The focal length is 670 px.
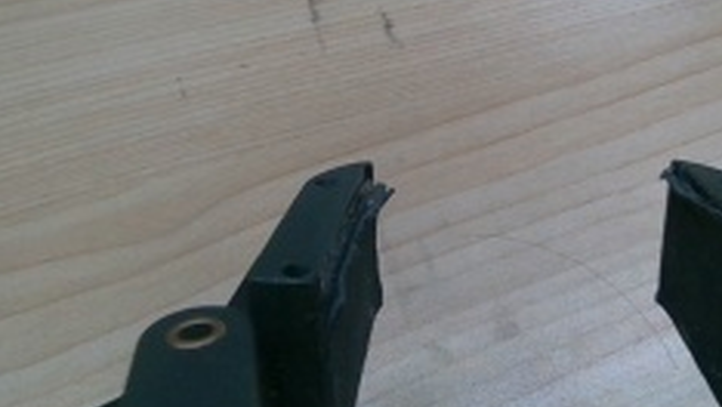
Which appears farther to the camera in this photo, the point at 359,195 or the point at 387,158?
the point at 387,158

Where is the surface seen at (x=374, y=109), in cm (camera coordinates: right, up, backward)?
(0.4, 2.7, -19.2)

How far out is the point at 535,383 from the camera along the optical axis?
0.147m

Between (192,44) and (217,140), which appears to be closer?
(217,140)

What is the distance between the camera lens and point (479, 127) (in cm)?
18.4

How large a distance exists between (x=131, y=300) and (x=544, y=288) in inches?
3.92

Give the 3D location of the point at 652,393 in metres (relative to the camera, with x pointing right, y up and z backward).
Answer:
(0.064, -0.042, -0.142)

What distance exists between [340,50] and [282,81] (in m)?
0.020

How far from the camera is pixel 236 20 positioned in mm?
216

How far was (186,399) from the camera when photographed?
6.5 centimetres

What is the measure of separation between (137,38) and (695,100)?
170 millimetres

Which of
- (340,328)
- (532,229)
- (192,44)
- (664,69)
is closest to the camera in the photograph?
(340,328)

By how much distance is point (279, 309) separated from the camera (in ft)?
0.257

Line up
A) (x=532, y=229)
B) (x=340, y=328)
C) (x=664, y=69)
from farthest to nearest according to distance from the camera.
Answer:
1. (x=664, y=69)
2. (x=532, y=229)
3. (x=340, y=328)

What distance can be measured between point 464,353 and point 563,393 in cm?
2.4

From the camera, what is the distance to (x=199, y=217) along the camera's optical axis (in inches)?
7.12

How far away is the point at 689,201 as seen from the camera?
0.284ft

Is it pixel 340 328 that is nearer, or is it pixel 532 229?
pixel 340 328

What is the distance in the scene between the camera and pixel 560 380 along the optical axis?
146 mm

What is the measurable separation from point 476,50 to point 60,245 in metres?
0.125

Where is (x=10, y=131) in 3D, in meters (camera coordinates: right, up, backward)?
(-0.098, 0.021, -0.204)

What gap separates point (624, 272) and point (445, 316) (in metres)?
0.045

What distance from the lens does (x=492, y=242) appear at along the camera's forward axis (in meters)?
0.166
